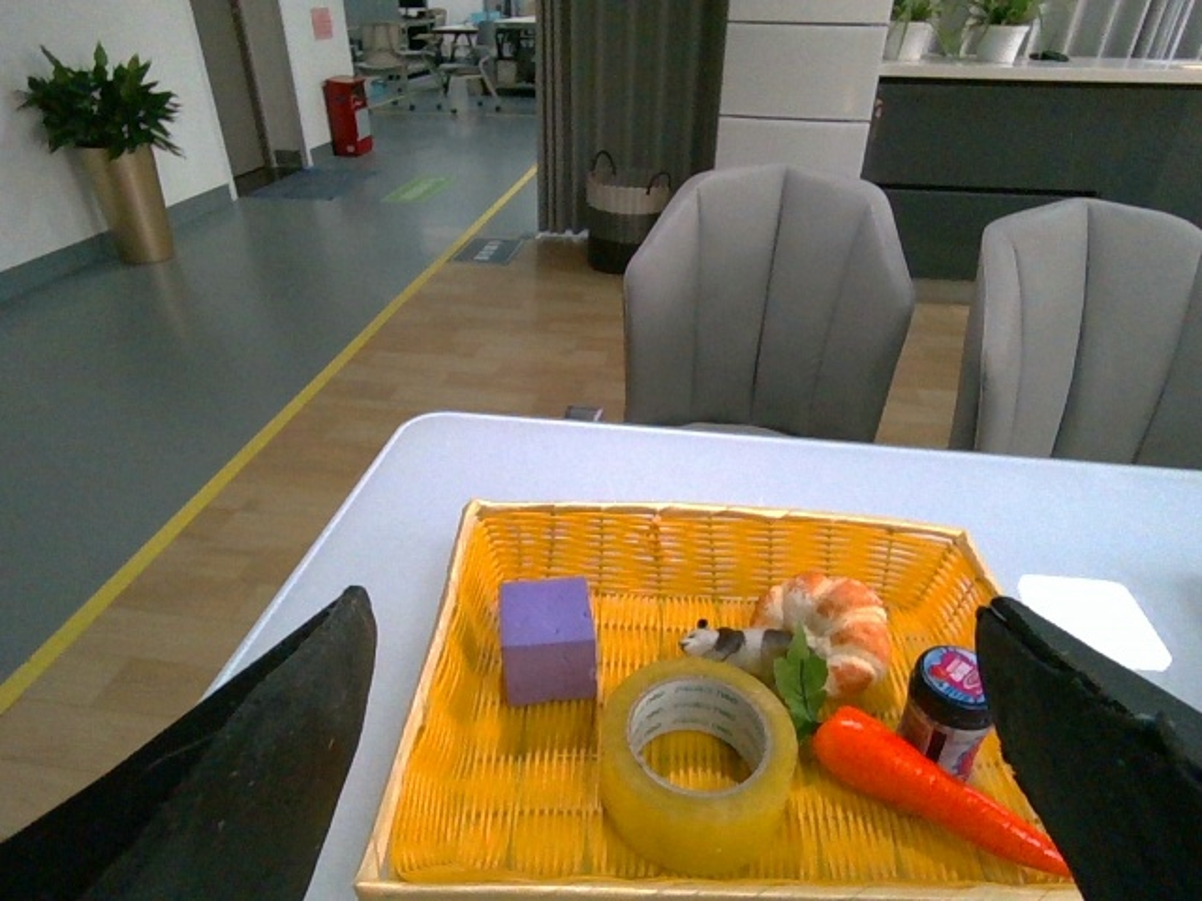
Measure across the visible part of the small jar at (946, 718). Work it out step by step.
Real size: about 6.4 cm
Edges: (937, 760), (963, 648)
Apparent size = sqrt((963 - 937)^2 + (760 - 648)^2) = 115 px
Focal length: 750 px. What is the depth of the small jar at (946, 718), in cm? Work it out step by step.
Distance = focal length * real size / apparent size = 750 * 6.4 / 115 = 41.7 cm
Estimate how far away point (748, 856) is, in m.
0.394
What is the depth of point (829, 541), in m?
0.577
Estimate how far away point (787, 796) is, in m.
0.436
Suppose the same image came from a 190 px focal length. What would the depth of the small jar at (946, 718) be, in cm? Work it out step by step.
Distance = focal length * real size / apparent size = 190 * 6.4 / 115 = 10.6 cm
